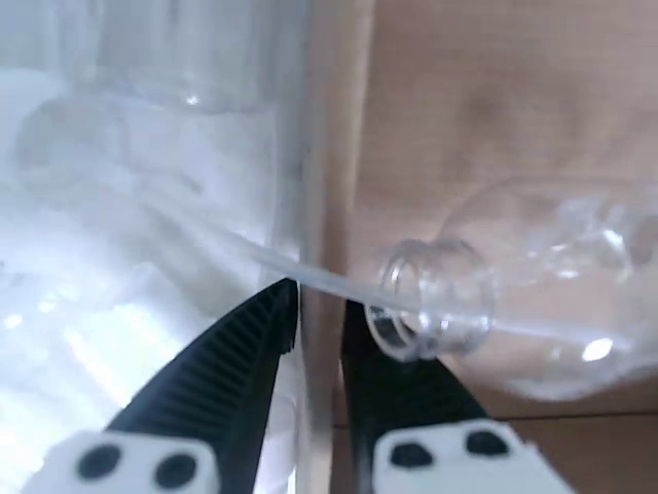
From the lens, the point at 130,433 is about 3.1 inches away.
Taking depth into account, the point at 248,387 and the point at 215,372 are 0.3 inches apart.
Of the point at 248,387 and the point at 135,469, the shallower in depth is the point at 135,469.
